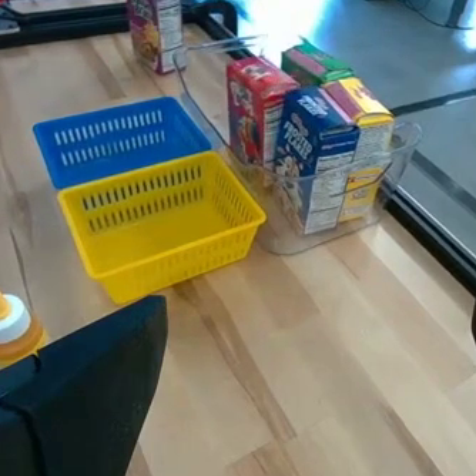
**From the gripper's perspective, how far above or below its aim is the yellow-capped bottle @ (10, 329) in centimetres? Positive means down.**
8.8

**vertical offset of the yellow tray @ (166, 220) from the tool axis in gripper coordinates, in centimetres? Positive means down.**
8.8

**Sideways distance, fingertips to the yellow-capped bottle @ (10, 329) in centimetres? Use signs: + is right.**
-17.3

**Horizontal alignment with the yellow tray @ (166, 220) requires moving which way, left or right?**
left

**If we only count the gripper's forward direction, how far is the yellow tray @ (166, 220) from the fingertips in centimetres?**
34.9

